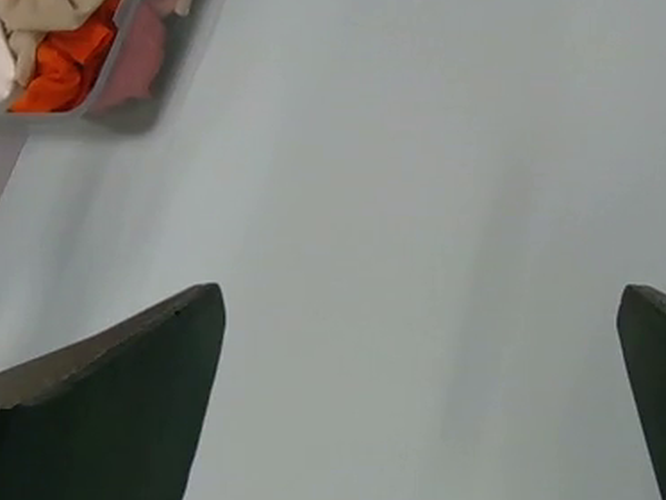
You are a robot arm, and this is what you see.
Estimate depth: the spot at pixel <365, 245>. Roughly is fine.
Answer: Estimated at 48 centimetres.
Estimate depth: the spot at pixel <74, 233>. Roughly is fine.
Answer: Estimated at 69 centimetres.
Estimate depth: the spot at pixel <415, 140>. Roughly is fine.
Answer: Estimated at 49 centimetres.
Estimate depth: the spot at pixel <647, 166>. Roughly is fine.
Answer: Estimated at 39 centimetres.
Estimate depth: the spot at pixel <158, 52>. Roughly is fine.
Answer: Estimated at 67 centimetres.
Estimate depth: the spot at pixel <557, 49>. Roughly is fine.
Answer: Estimated at 44 centimetres.
